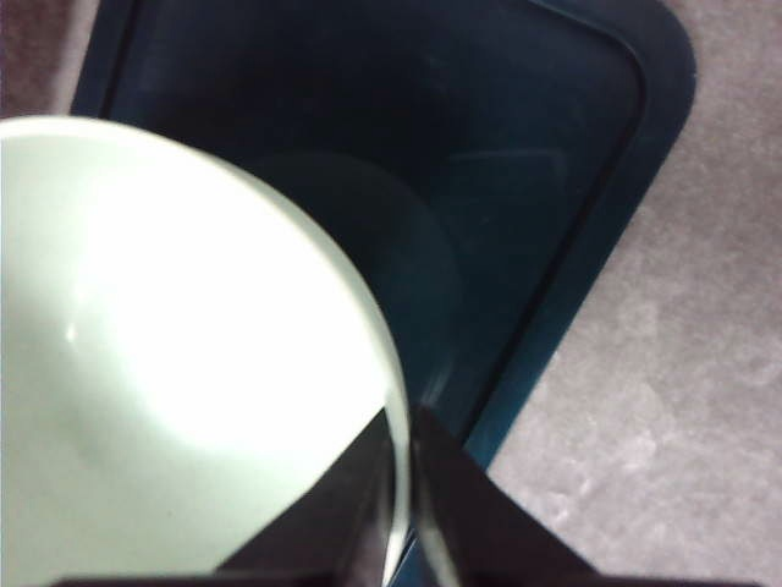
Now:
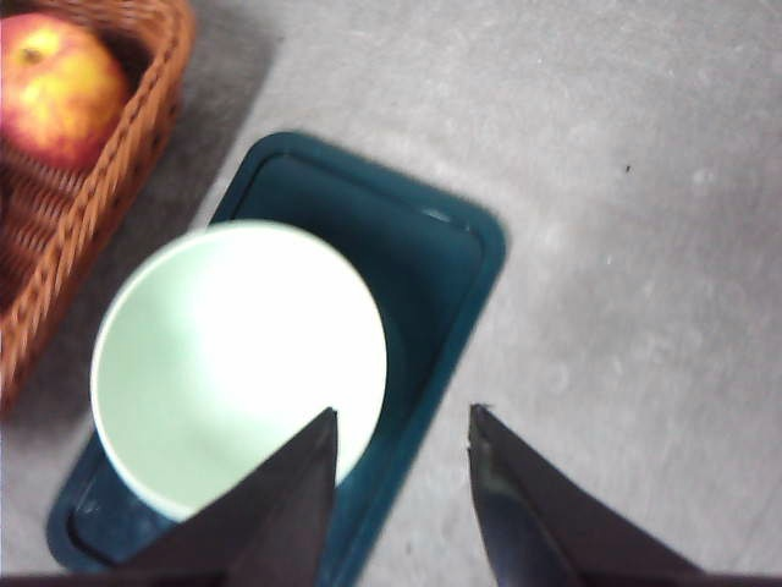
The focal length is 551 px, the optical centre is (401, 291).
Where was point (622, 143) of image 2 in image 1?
out of view
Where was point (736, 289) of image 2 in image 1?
out of view
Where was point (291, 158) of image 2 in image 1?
out of view
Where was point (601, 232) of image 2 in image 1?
out of view
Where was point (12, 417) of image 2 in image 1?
out of view
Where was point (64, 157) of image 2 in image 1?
out of view
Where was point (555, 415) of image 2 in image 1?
[745, 423]
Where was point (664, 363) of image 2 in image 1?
out of view
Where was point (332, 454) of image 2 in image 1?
on the gripper
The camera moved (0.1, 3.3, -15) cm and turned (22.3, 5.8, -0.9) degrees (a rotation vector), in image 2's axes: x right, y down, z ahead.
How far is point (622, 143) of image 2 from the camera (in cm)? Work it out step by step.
Same point in image 1: out of view, so can't triangulate
Depth ~ 31.5 cm
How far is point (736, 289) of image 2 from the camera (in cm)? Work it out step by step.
Same point in image 1: out of view, so can't triangulate
Depth ~ 29.5 cm
